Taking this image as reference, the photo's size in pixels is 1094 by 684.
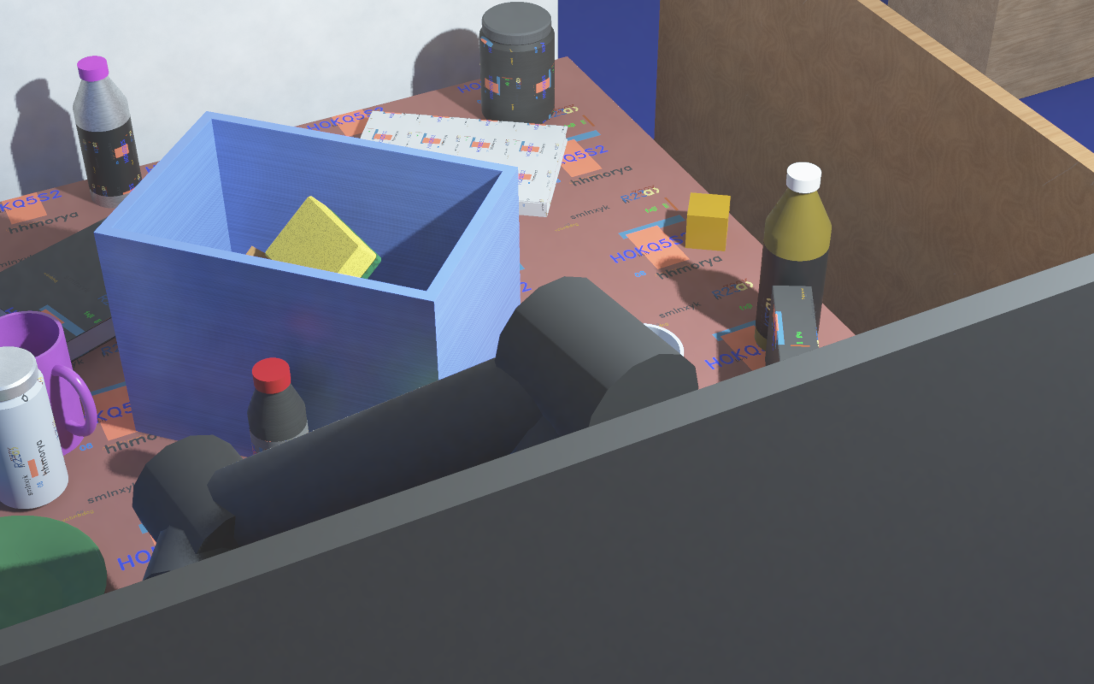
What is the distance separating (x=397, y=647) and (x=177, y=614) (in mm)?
124

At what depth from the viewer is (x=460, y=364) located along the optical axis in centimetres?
140.3

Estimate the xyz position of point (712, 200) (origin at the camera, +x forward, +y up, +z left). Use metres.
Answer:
(1.726, 0.146, -0.170)

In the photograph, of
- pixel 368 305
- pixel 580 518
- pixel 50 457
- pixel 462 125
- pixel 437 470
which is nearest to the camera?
pixel 580 518

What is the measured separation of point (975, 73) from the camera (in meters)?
1.58

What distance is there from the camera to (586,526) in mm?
829

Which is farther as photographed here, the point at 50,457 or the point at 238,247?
the point at 238,247

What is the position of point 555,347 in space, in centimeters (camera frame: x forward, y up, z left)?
(100.9, -0.3, -0.5)

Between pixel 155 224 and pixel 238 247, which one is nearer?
pixel 155 224

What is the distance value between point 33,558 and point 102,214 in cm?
50.9

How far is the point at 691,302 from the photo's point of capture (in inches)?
65.40

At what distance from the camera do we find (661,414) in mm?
825

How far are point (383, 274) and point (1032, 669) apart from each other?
70.4 centimetres

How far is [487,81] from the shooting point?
6.176ft

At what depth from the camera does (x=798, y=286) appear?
153.3 centimetres

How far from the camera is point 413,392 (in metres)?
1.10

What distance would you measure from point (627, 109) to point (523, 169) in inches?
57.02
